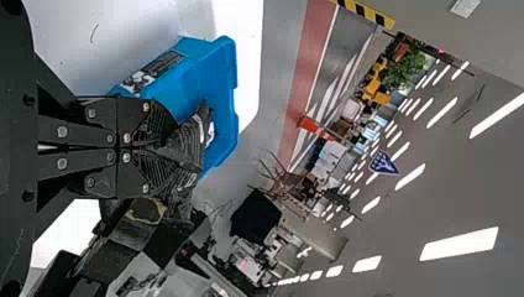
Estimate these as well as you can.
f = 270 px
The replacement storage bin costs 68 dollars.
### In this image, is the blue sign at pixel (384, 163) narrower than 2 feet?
Yes

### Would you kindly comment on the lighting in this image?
The scene is brightly lit, with some white areas looking overexposed.

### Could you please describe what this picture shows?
A black robotic gripper is next to a blue bin on a white surface, with a tilted view of a large indoor workspace with rows of ceiling lights behind it.

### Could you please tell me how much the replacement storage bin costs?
The replacement storage bin costs 68 dollars.

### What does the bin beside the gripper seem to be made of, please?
Blue plastic

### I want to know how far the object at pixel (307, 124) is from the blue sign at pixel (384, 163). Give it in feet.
5.0 feet

